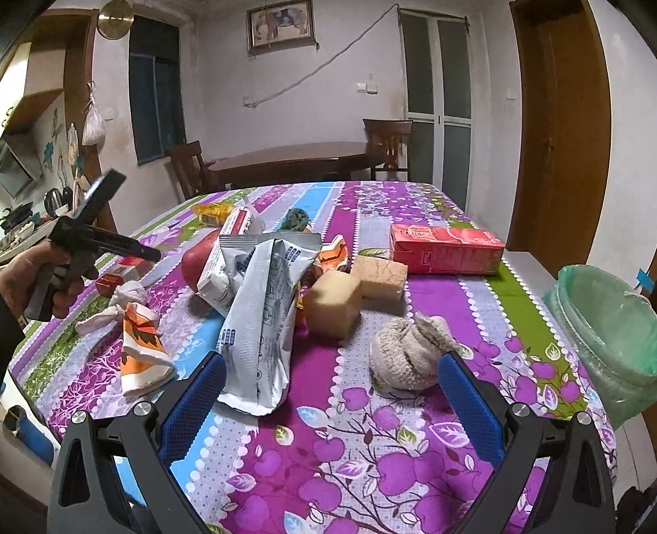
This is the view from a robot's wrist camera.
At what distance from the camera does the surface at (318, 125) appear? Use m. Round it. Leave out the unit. 2.01
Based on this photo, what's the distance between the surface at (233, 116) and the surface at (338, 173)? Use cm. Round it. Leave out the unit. 155
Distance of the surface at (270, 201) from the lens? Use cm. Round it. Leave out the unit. 59
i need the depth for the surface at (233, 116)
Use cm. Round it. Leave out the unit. 197
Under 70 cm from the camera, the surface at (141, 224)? No
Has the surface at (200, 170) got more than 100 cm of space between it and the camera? Yes
